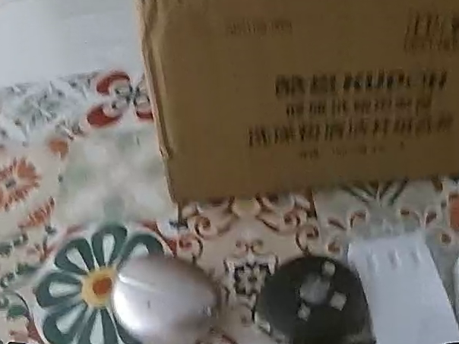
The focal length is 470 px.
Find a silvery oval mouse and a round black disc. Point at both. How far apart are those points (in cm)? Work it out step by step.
Silvery oval mouse: at (165, 302), depth ~ 23.5 cm
Round black disc: at (313, 302), depth ~ 23.3 cm
Gap in the image plane ~ 7.6 cm
Depth gap = 23.5 - 23.3 = 0.2 cm
Distance = sqrt(gap in the image plane**2 + depth gap**2) = sqrt(7.6**2 + 0.2**2) = 7.6 cm
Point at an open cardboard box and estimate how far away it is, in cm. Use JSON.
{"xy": [336, 78], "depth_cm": 24.0}
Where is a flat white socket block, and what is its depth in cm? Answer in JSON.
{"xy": [402, 298], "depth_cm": 24.1}
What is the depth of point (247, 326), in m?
0.255
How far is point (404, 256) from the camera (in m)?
0.258
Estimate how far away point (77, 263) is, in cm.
28.7
